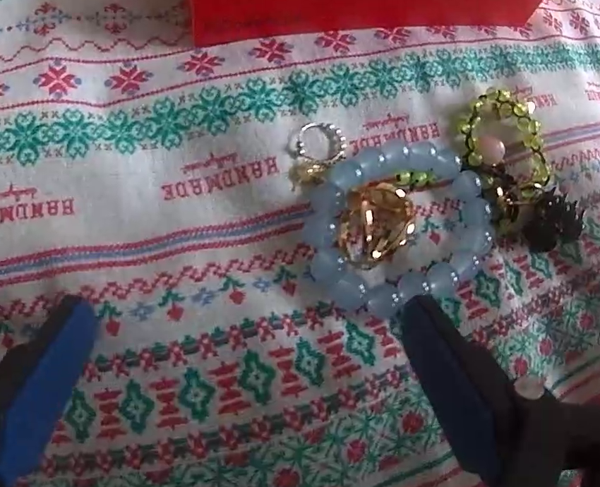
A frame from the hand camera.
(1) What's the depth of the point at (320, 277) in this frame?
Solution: 143 millimeters
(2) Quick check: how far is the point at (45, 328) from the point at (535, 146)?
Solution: 187 millimeters
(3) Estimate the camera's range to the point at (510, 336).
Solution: 142 millimeters
